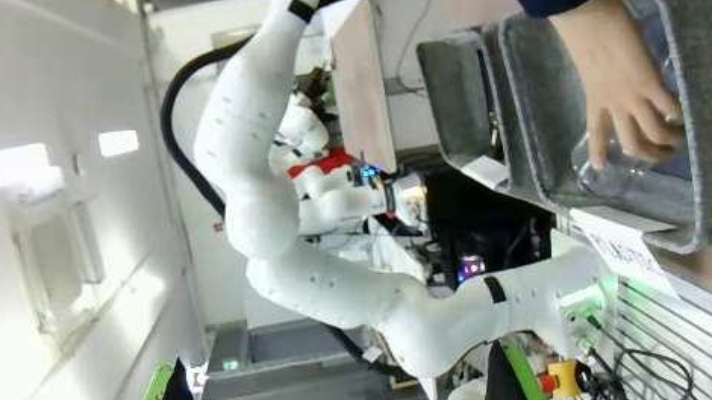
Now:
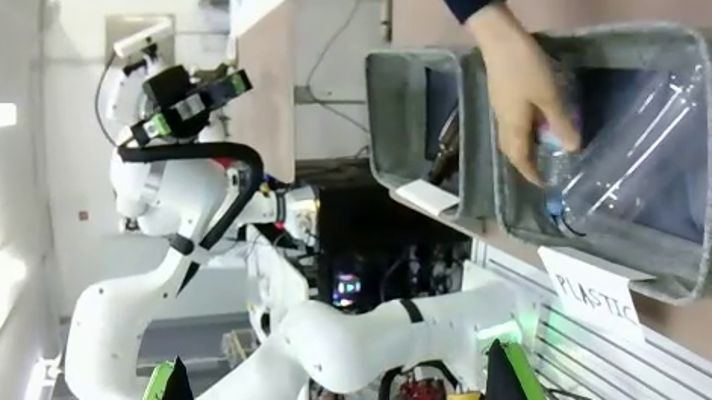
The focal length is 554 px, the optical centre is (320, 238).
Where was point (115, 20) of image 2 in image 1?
[220, 36]
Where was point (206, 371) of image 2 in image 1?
[343, 366]
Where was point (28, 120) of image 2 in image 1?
[150, 143]
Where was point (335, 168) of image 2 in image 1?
[438, 153]
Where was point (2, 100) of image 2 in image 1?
[121, 128]
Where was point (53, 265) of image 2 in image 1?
[193, 278]
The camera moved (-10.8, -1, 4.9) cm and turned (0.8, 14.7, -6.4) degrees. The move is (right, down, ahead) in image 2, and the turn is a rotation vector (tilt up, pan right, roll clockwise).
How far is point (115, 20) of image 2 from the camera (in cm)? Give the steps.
Same point in image 1: (220, 36)
Lens distortion: too large to triangulate
Estimated depth ≈ 541.7 cm
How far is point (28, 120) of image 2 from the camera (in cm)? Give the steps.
Same point in image 1: (150, 143)
Lens distortion: too large to triangulate
Estimated depth ≈ 473.7 cm
